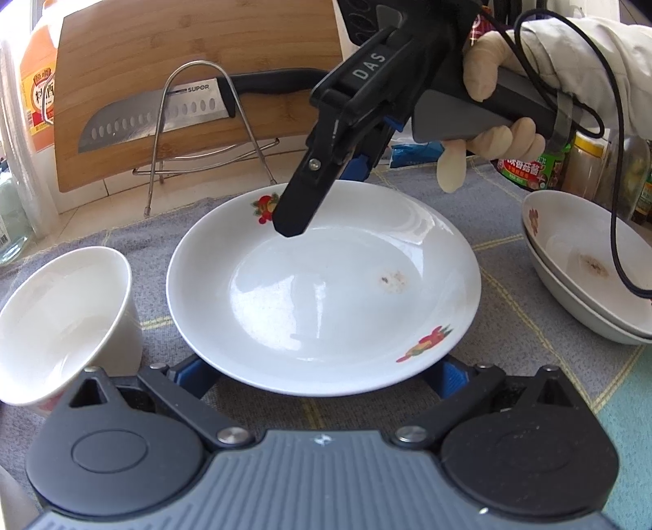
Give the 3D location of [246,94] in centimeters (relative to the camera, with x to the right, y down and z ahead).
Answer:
(-8.0, -18.7, 27.2)

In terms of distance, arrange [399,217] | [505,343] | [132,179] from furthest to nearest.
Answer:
[132,179], [399,217], [505,343]

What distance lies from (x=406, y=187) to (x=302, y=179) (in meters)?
0.21

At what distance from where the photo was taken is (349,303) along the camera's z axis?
173 millimetres

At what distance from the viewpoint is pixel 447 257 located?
172 mm

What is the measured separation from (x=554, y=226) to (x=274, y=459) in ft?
0.99

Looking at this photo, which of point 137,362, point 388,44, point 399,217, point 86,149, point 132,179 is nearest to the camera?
point 388,44

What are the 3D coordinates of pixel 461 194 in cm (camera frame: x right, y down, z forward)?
(15.2, -8.7, 30.0)

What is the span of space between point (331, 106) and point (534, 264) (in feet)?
0.57

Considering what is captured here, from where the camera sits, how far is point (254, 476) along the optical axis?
0.05m

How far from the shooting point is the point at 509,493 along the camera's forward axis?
36 mm

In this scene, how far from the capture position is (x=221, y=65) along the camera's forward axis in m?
0.26

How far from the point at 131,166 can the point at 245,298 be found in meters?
0.23

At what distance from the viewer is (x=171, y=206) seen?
29.5 centimetres

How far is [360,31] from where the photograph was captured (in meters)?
0.17

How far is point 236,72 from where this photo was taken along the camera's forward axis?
266 millimetres

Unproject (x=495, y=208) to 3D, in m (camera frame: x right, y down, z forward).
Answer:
(0.185, -0.070, 0.280)

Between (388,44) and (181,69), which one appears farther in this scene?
(181,69)

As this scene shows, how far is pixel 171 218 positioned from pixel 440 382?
0.897 ft

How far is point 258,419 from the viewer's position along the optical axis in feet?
0.42

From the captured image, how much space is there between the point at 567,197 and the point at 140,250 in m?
0.41

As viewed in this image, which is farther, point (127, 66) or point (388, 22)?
point (127, 66)

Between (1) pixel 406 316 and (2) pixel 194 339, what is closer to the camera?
(2) pixel 194 339
